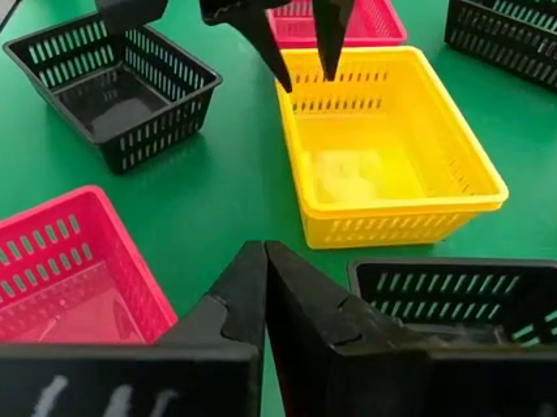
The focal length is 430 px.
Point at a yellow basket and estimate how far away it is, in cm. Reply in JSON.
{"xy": [397, 177], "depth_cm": 30.6}
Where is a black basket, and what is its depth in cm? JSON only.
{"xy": [121, 82], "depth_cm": 38.9}
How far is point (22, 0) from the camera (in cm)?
50.6
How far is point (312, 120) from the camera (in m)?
0.348
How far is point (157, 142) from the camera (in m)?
0.313
